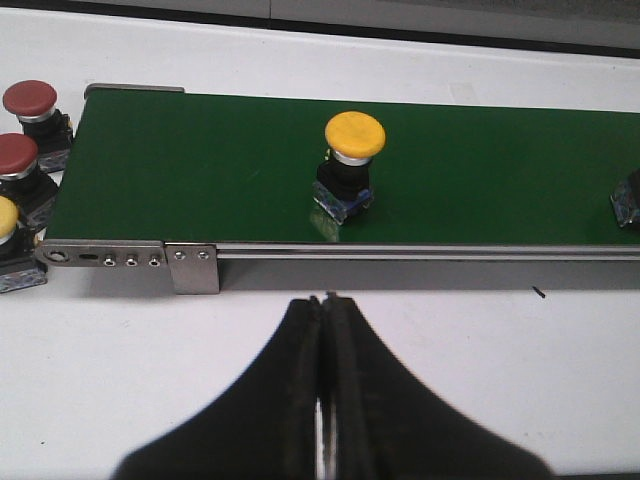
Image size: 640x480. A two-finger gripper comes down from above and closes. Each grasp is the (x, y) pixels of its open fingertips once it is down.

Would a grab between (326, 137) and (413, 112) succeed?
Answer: No

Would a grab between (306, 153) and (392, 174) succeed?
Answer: Yes

